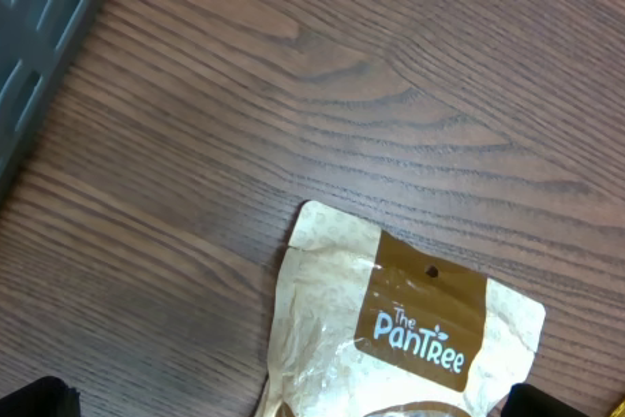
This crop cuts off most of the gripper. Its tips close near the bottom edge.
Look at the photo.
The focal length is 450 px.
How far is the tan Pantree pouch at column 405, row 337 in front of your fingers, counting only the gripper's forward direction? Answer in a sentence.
The approach-axis offset between the TCP and the tan Pantree pouch at column 405, row 337 is 0.103 m.

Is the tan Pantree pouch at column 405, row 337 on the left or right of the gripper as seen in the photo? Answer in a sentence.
With the gripper as reference, the tan Pantree pouch at column 405, row 337 sits to the right.

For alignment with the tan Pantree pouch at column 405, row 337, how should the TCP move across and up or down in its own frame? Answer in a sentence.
The in-plane displacement from the gripper axis to the tan Pantree pouch at column 405, row 337 amounts to 0.060 m to the right and 0.061 m down.

